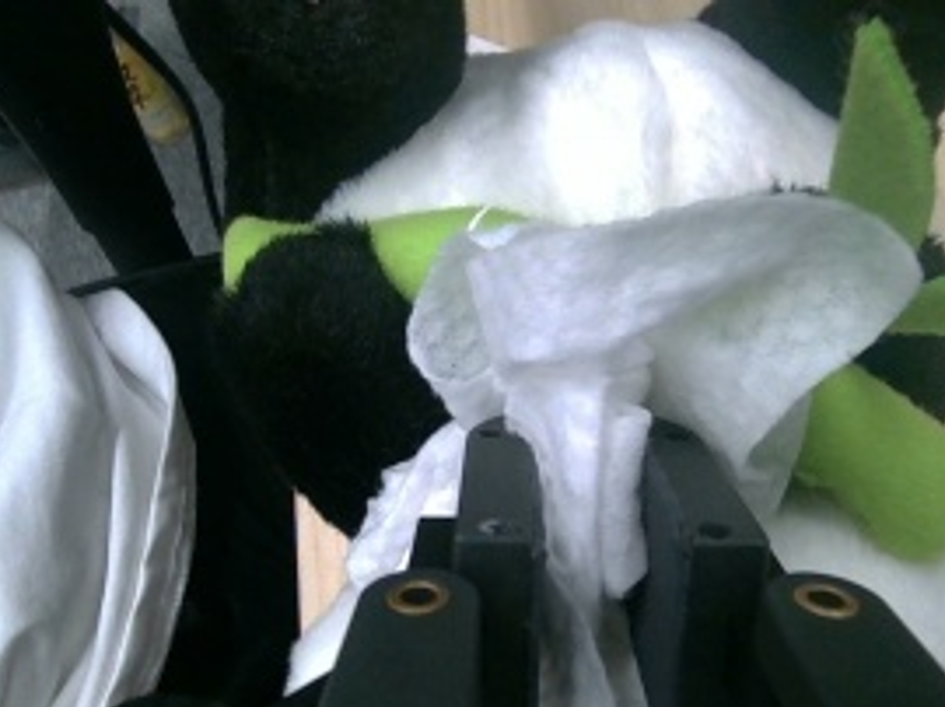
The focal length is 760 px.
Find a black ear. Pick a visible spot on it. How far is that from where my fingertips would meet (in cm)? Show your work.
Where the fingertips would meet: pixel (559, 464), depth: about 11.2 cm
Black ear: pixel (344, 411), depth: about 13.4 cm
Forward = object depth - fingertip depth = 13.4 - 11.2 = 2.2 cm
Right of the fingertips: about -3.6 cm
Down from the fingertips: about -0.8 cm
Straight-line distance = sqrt(forward^2 + right^2 + down^2) = sqrt(2.2^2 + (-3.6)^2 + (-0.8)^2) = 4.3 cm
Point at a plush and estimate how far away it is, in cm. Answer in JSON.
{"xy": [565, 166], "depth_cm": 13.7}
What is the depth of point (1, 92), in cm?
40.4
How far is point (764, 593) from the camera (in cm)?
7.0
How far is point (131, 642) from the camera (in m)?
0.28
